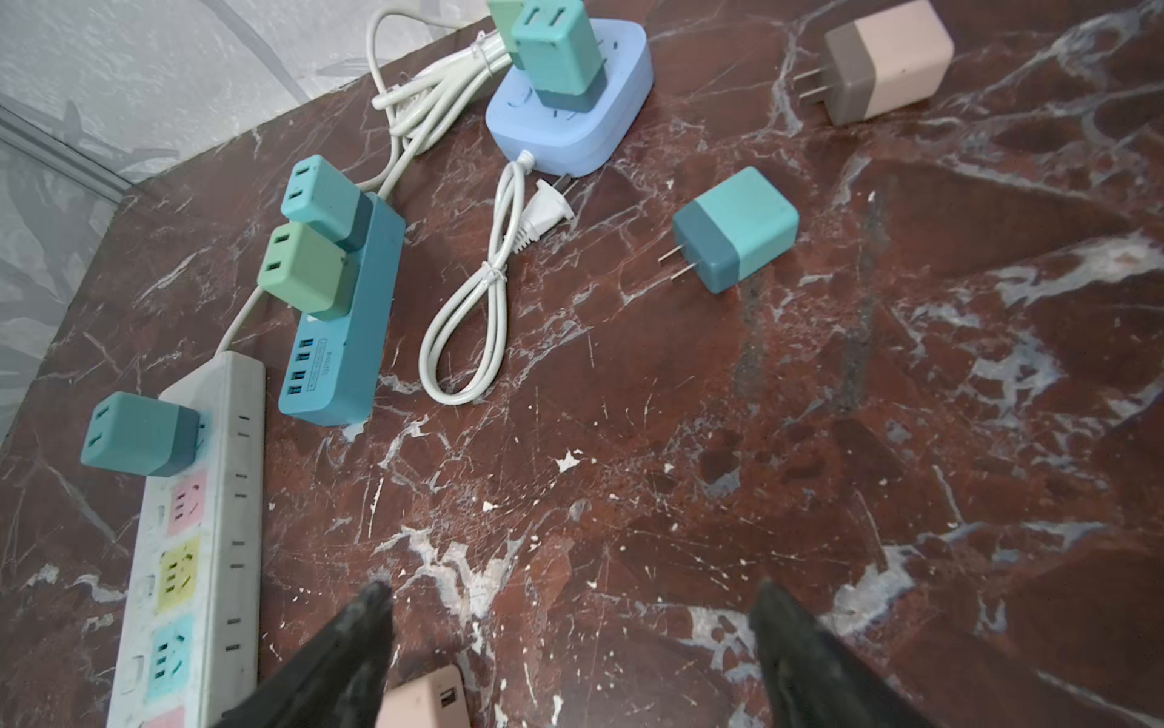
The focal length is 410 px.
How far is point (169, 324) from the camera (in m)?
0.423
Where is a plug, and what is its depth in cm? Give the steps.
Location: (737, 225)
Edge pixels: (701, 194), (752, 273)
Size in pixels = sqrt((752 - 701)^2 + (273 - 194)^2) = 94 px
Actual size ≈ 4.5 cm
Distance from the camera = focal length * actual size / size in pixels = 410 * 4.5 / 94 = 19.6 cm
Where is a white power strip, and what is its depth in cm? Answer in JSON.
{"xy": [188, 653], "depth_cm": 22.7}
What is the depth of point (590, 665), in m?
0.181
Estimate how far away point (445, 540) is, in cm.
22.7
